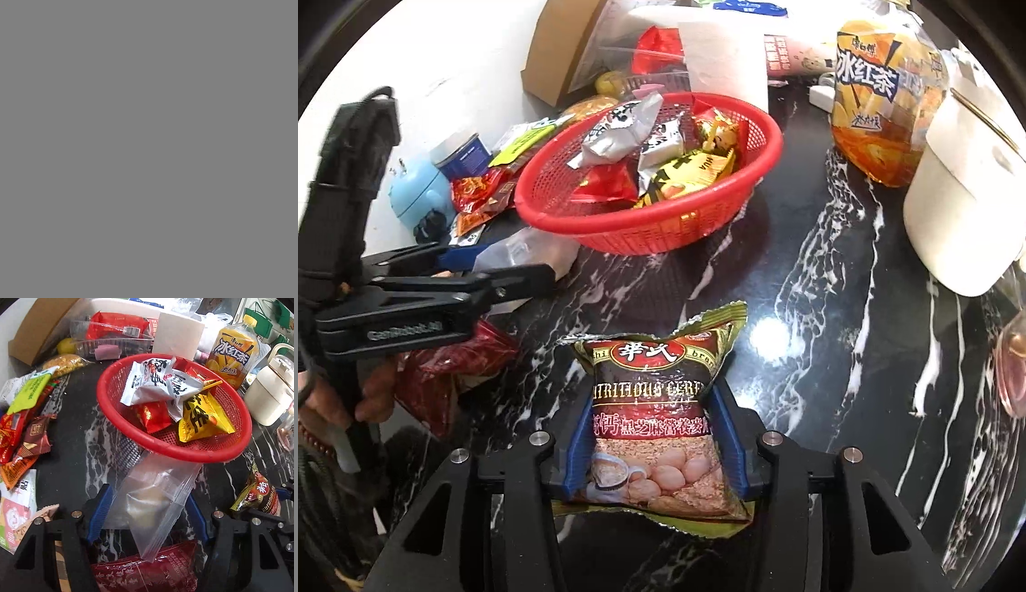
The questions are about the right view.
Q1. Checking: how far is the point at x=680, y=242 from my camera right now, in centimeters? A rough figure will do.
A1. 15 centimeters.

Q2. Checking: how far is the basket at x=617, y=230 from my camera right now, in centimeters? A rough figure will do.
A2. 12 centimeters.

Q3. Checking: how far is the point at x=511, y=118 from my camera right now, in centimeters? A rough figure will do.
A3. 36 centimeters.

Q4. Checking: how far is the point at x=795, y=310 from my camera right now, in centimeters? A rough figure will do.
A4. 14 centimeters.

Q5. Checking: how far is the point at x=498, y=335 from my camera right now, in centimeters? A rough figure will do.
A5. 14 centimeters.

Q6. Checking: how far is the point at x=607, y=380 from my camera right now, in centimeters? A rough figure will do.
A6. 10 centimeters.

